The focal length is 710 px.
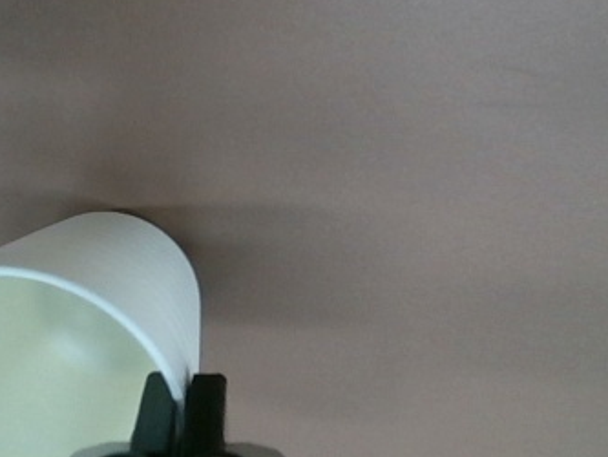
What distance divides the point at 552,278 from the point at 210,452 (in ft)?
0.47

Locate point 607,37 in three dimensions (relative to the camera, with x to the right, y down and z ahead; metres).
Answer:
(0.085, -0.054, 0.203)

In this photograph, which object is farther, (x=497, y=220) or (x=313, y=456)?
(x=313, y=456)

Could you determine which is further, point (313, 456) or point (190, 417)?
point (313, 456)

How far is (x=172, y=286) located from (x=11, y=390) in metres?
0.06

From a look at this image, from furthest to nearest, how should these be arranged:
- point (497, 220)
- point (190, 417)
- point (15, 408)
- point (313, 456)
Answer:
point (313, 456) > point (497, 220) > point (15, 408) > point (190, 417)

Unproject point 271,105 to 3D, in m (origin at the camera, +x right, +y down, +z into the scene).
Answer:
(-0.010, -0.036, 0.202)

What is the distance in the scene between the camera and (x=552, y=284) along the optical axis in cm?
23.3

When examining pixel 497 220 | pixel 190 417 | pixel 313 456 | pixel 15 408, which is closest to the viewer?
pixel 190 417

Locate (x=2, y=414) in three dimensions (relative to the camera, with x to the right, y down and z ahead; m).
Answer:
(-0.081, 0.050, 0.189)

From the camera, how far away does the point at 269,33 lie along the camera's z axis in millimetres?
194

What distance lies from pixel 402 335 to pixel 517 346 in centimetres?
3.8

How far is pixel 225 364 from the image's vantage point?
9.29 inches

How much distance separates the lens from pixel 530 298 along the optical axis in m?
0.23

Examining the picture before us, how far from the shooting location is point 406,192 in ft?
0.71

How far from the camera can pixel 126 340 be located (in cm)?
22.3

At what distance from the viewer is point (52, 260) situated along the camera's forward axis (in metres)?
0.15

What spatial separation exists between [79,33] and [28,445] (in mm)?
113

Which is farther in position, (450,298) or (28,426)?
(450,298)

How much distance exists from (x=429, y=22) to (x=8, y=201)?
13.5 cm

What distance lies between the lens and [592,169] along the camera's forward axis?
21.8 cm

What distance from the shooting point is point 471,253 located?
226mm

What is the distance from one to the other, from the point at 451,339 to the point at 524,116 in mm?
76
